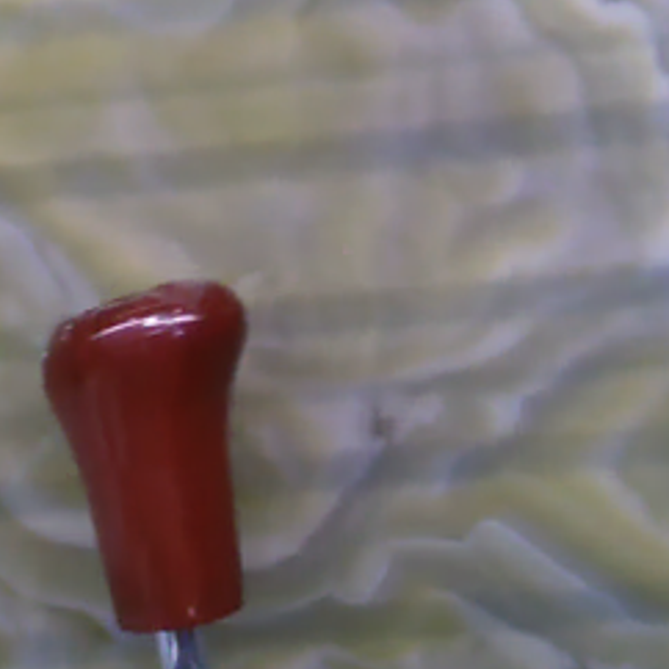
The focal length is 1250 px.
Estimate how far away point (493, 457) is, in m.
0.316
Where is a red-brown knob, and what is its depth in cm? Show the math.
Position in the image: (145, 355)
Edges: (145, 294), (145, 631)
Apparent size = 631 - 294 = 337 px
Real size ≈ 7.2 cm
Distance from the camera = focal length * real size / apparent size = 1250 * 7.2 / 337 = 26.7 cm
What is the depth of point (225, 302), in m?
0.266
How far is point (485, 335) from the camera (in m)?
0.314
